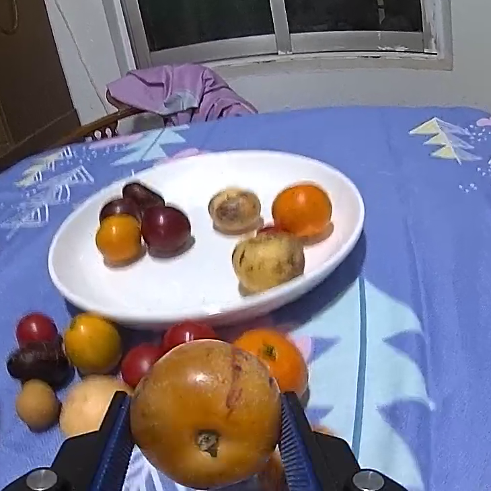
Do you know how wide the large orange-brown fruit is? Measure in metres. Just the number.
0.041
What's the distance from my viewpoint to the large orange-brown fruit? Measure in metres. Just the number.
0.105
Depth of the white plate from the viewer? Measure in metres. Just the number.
0.299
